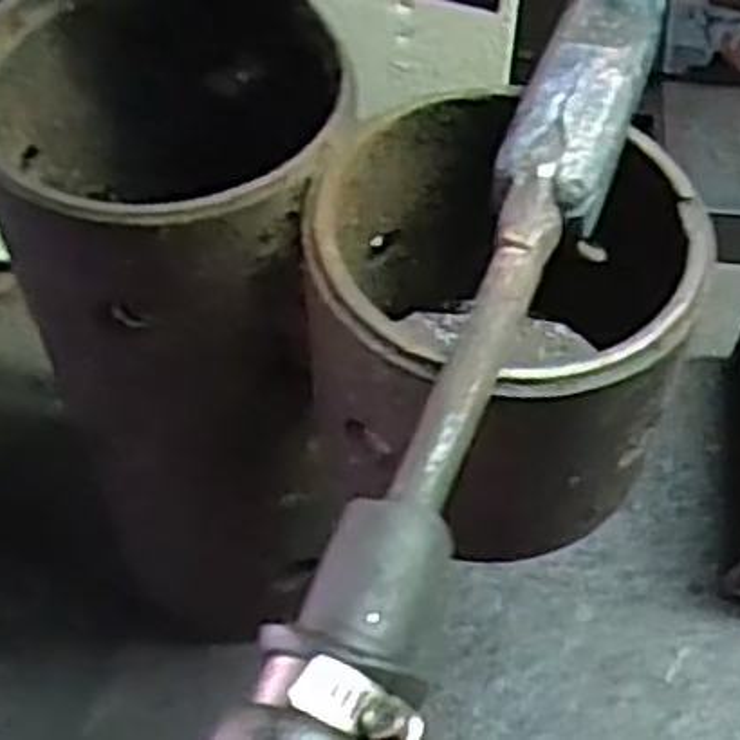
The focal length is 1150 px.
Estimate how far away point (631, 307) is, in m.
0.234
